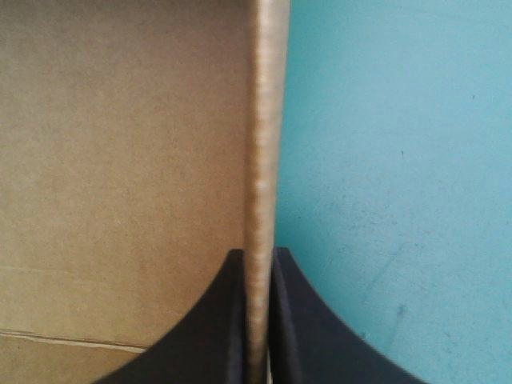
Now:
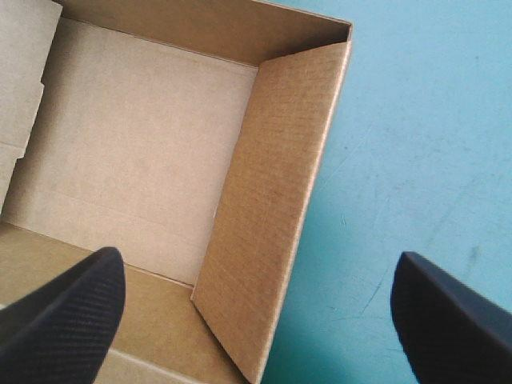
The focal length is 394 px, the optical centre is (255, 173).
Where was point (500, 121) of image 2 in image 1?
[421, 201]
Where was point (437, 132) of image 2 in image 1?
[371, 208]
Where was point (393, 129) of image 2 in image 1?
[337, 204]
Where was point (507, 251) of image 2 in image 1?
[429, 310]
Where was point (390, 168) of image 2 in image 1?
[333, 235]
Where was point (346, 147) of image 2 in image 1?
[300, 216]
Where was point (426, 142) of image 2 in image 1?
[362, 215]
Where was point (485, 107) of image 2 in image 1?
[409, 190]
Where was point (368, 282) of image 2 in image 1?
hidden
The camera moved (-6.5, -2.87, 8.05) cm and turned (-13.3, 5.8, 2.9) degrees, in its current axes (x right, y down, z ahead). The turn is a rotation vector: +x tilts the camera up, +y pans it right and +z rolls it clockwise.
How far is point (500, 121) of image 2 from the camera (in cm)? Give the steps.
Match in image 1: (421, 201)
Lens distortion: small
With the camera's turn undone = (421, 201) rotated by (13.3, -5.8, -2.9) degrees = (376, 102)
Parallax in x = 376 - 500 = -124 px
Pixels from centre = 376 - 255 = 121 px
Depth = (focal length * move right - pixels from centre * move ahead) / parallax = (394 * (-6.5) - 121 * 8.05) / (-124) = (-2561 - 974.05) / (-124) = -3535.05 / (-124) = 28.5 cm
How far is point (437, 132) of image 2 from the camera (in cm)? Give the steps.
Match in image 1: (371, 208)
Lens distortion: small
With the camera's turn undone = (371, 208) rotated by (13.3, -5.8, -2.9) degrees = (329, 111)
Parallax in x = 329 - 437 = -108 px
Pixels from centre = 329 - 255 = 74 px
Depth = (focal length * move right - pixels from centre * move ahead) / parallax = (394 * (-6.5) - 74 * 8.05) / (-108) = (-2561 - 595.7) / (-108) = -3156.7 / (-108) = 29.2 cm
